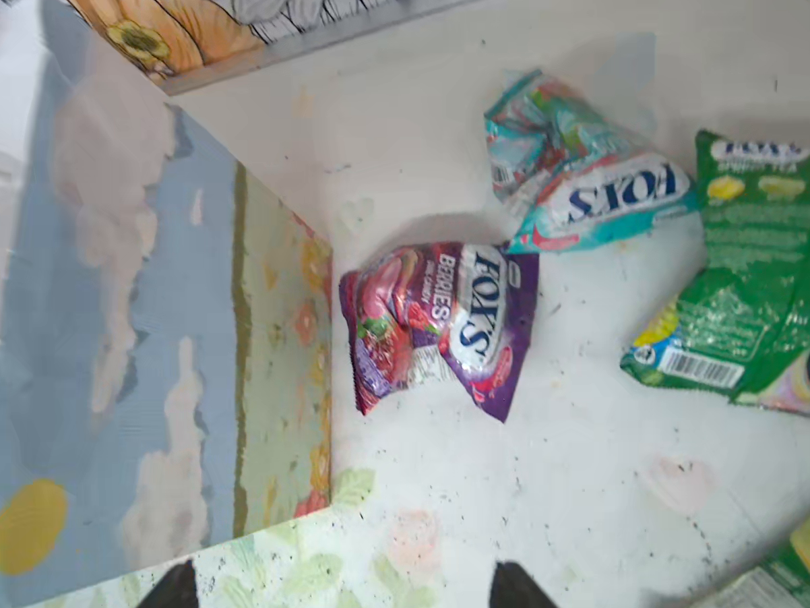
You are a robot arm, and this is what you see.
[request] Could you tell me how far to the left or right the purple packet located at (438, 322) is from the fingers?
[reply] Around 0.063 metres to the right.
[request] how far left or right do the fingers have to go to be in line with the green packet located at (802, 294)
[reply] Should be 0.229 metres to the right.
[request] how far away is the purple packet located at (438, 322) from the camera in this shot
[reply] Its depth is about 0.288 metres.
[request] Tell me the up/down offset of the teal packet located at (584, 196) relative to the end effector's line of sight in the wrist image.
[reply] Shift 0.036 metres up to line up.
[request] In which direction and by how much should the end effector translate sideways to align with the teal packet located at (584, 196)?
[reply] Just about 0.140 metres to the right.
